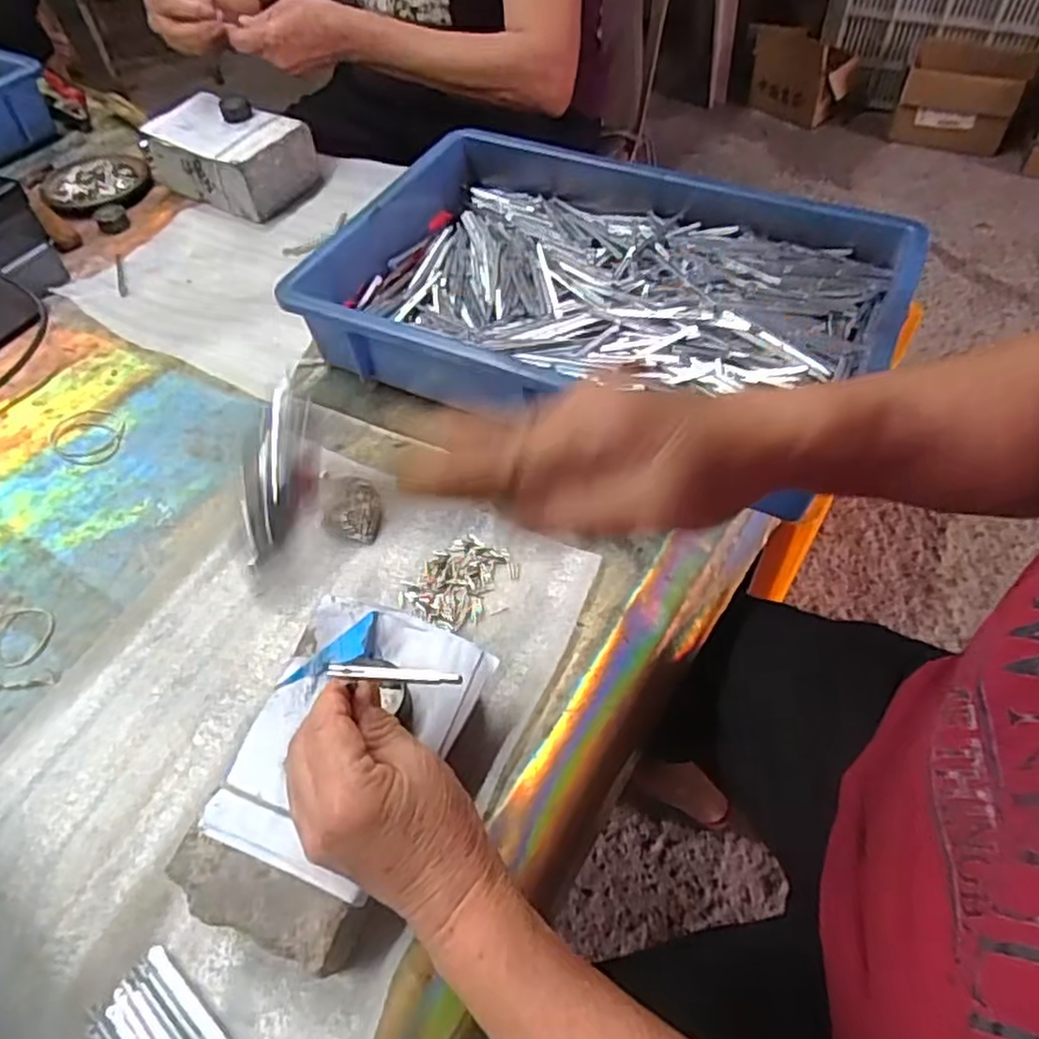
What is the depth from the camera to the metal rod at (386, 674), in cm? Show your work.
Edges: (325, 672), (463, 680)
Physical size parallel to the image plane: about 6.1 cm
Apparent size = sqrt((463 - 325)^2 + (680 - 672)^2) = 138 px
Focal length: about 710 px
Depth = focal length * physical size / apparent size = 710 * 6.1 / 138 = 31.4 cm
